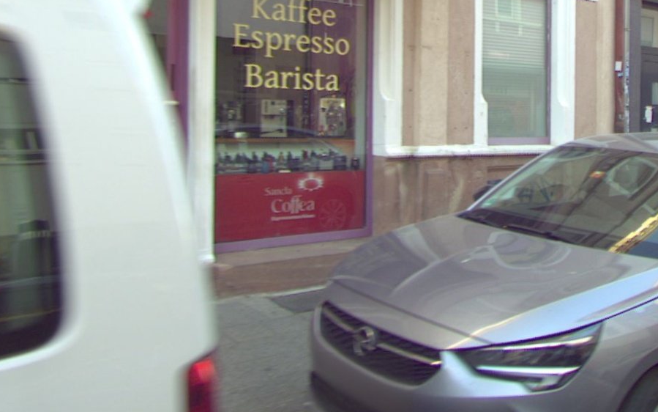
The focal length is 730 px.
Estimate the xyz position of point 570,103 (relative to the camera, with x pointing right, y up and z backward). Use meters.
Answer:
(2.73, 1.10, -7.86)

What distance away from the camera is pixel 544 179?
3818 millimetres

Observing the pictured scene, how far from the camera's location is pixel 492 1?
7.42m

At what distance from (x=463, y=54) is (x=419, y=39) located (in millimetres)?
616

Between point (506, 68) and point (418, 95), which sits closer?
point (418, 95)

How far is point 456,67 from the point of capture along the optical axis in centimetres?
693

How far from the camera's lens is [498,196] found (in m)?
4.01

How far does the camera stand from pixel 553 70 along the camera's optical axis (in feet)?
25.9

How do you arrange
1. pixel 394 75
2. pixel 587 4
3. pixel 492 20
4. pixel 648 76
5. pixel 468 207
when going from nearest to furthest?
pixel 468 207 → pixel 394 75 → pixel 492 20 → pixel 587 4 → pixel 648 76

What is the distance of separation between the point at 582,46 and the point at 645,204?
401 centimetres

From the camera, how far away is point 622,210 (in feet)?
14.9

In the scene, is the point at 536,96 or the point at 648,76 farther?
the point at 648,76

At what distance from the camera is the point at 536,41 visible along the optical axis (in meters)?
7.86

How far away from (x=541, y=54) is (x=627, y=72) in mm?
1185

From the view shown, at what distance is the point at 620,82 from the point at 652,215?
4.21m

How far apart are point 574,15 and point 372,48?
2.73 m

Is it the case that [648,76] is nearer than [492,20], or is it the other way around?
[492,20]

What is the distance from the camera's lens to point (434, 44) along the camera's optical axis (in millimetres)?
6662

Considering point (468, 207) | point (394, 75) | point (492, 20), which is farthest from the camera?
point (492, 20)

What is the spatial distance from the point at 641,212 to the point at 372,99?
290 centimetres

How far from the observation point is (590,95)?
8.04 meters

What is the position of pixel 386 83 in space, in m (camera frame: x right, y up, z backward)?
(0.54, 1.07, -6.59)

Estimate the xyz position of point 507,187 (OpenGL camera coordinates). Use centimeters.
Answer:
(103, 10, -409)
